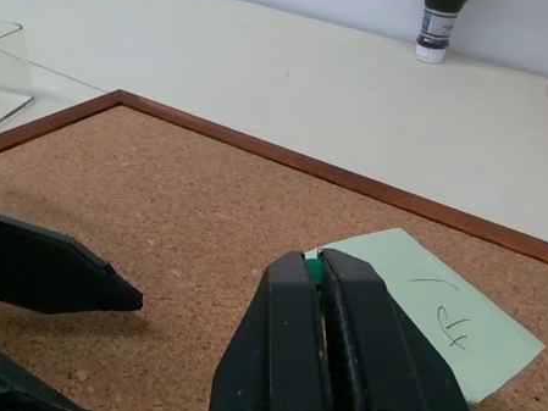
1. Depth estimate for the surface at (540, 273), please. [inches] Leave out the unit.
9.4
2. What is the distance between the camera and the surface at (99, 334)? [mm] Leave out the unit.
177
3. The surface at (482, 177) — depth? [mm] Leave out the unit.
339
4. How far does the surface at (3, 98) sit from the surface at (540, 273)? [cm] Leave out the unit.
38.4
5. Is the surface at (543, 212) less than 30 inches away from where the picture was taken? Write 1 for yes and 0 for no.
1
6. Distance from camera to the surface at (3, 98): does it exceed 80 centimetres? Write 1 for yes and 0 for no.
0
